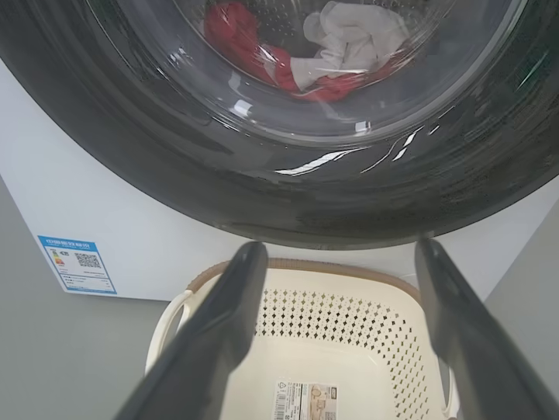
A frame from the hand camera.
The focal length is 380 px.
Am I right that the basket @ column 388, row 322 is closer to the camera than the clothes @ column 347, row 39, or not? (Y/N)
N

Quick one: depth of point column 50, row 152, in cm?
39.9 centimetres

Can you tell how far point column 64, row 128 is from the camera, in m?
0.327 metres

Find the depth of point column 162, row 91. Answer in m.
0.320 metres

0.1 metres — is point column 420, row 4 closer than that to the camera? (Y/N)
N

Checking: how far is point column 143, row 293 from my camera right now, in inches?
22.7 inches

